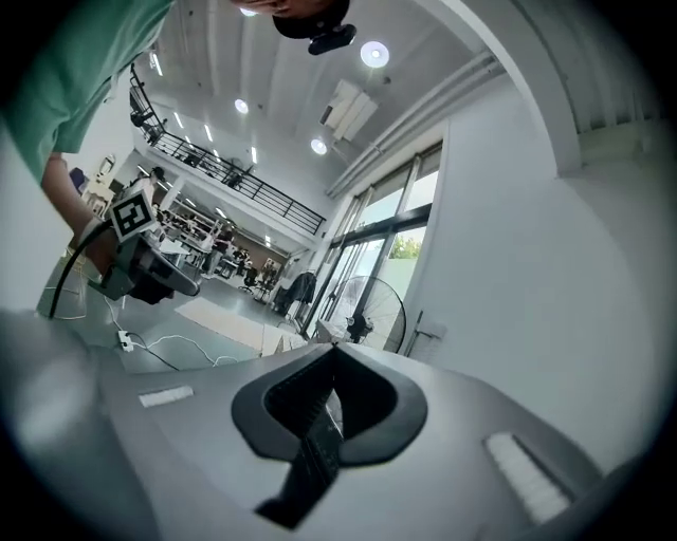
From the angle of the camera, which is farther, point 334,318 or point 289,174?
point 289,174

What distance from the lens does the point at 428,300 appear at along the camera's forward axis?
1.09 metres

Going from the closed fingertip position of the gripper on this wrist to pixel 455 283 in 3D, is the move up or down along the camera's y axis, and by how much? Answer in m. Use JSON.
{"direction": "down", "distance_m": 0.079}

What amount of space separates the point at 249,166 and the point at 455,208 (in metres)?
6.45

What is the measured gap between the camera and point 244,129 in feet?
13.09

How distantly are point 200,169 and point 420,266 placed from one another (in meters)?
6.73

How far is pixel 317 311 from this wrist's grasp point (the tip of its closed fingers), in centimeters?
357.1

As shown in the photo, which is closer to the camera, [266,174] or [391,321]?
[391,321]

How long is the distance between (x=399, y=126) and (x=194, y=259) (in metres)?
6.85

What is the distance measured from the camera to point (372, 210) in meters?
3.57

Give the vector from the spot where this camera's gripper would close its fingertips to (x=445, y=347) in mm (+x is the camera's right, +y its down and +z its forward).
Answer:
(701, 464, 714)

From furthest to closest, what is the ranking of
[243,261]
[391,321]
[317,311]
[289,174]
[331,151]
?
[243,261] > [289,174] > [331,151] > [317,311] > [391,321]

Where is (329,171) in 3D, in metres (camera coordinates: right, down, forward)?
(-0.205, -3.352, 5.260)

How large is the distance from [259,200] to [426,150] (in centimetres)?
495.5

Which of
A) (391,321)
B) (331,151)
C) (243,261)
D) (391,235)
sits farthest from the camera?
(243,261)

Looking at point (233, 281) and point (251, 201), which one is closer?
point (251, 201)

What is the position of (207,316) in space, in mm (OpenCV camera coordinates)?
(-2015, 818, 2074)

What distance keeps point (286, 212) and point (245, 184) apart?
1747mm

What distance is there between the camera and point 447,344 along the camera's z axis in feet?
2.68

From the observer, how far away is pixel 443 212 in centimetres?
133.0

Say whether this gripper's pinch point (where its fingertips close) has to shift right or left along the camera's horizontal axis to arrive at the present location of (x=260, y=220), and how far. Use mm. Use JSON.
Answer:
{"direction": "left", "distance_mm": 2423}

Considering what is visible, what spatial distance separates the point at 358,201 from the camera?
4.76 metres

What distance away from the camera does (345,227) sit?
452.0 centimetres

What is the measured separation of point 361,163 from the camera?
3949 mm

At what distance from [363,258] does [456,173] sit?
1.95 meters

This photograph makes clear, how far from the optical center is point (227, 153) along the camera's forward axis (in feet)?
15.04

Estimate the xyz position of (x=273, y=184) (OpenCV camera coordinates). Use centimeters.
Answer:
(-216.2, -282.8, 505.5)
